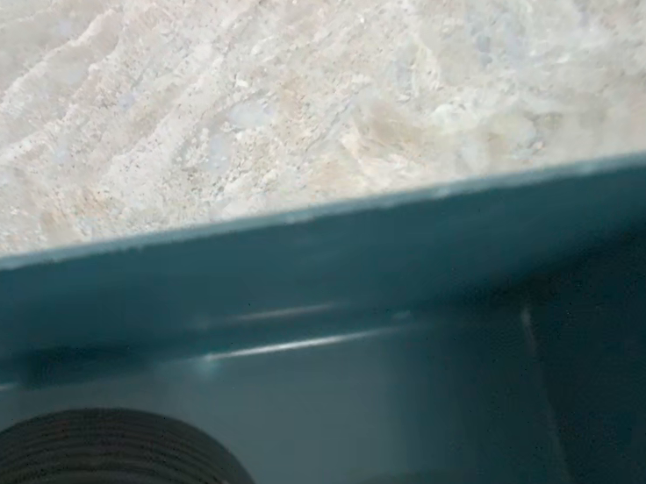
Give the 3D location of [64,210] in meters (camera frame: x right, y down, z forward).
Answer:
(-0.126, -0.017, 0.277)

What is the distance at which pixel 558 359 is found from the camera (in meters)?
0.142

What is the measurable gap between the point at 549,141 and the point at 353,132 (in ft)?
0.277

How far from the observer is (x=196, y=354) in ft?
0.420

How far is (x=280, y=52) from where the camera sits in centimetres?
32.3

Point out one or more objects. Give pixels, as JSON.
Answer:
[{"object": "drawer walls", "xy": [224, 297]}]

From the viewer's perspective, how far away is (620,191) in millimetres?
103

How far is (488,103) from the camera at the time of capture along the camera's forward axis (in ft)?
1.077

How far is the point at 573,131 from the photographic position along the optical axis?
32.9 cm

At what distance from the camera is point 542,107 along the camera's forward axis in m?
0.331

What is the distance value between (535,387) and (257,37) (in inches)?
9.14

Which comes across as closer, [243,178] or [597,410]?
[597,410]

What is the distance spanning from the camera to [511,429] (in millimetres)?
141

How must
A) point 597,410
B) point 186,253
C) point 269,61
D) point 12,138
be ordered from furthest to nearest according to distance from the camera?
point 269,61
point 12,138
point 597,410
point 186,253

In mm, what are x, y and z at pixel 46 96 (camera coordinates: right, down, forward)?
(-142, -74, 296)

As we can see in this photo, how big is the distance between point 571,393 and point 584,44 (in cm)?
24.2

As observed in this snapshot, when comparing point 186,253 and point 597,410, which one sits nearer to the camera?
point 186,253

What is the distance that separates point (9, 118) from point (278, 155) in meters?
0.140
